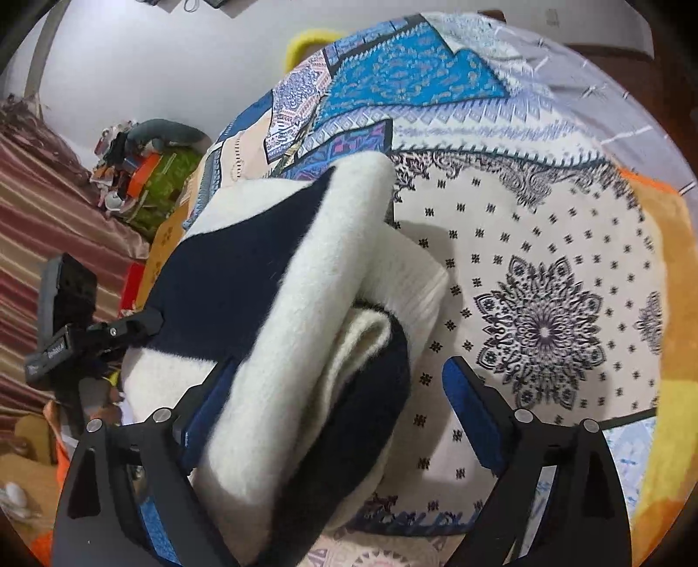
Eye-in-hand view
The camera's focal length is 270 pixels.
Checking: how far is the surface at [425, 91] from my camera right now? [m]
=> 0.256 m
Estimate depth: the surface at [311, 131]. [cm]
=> 30.7 cm
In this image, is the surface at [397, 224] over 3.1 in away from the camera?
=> yes
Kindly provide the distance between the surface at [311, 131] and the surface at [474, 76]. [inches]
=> 9.0 in
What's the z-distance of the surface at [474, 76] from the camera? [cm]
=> 22.4 cm
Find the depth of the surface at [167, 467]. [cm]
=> 4.8 cm
